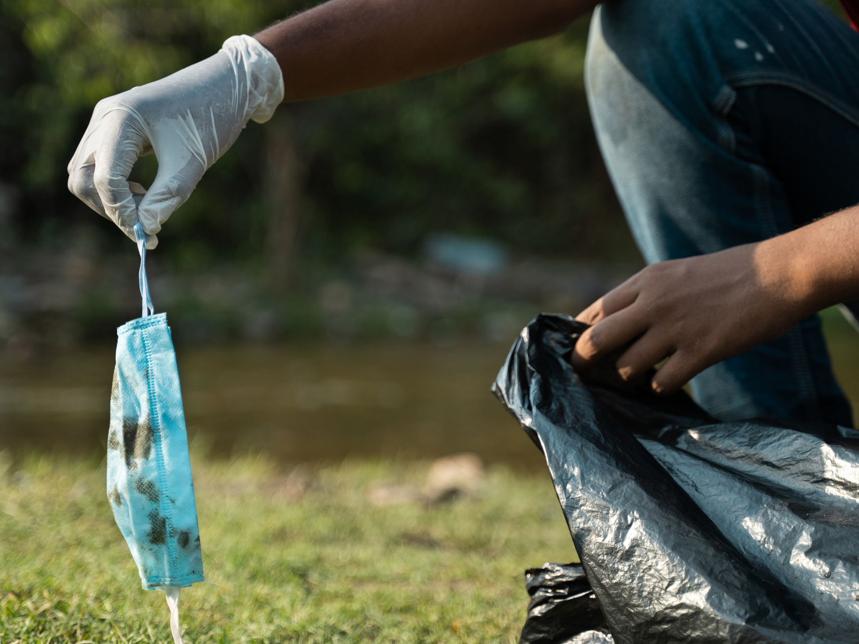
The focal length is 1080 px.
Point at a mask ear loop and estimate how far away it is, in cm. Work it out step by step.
Pixel: (143, 272)
Opposite edges: (139, 222), (146, 316)
Apparent span = √((146 − 139)² + (316 − 222)²) = 94 px
Actual span ≈ 6.1 cm
Depth = focal length × actual span / apparent span = 1080 × 6.1 / 94 = 70.1 cm
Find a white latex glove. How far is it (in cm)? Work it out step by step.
Pixel: (172, 134)
Opposite edges: (85, 202), (271, 53)
Apparent span = √((271 − 85)² + (202 − 53)²) = 238 px
Actual span ≈ 16.5 cm
Depth = focal length × actual span / apparent span = 1080 × 16.5 / 238 = 74.9 cm
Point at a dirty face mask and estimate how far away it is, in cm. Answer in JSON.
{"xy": [153, 463], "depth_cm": 64.9}
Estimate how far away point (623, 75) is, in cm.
93.0
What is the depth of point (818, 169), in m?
0.90
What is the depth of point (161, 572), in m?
0.65
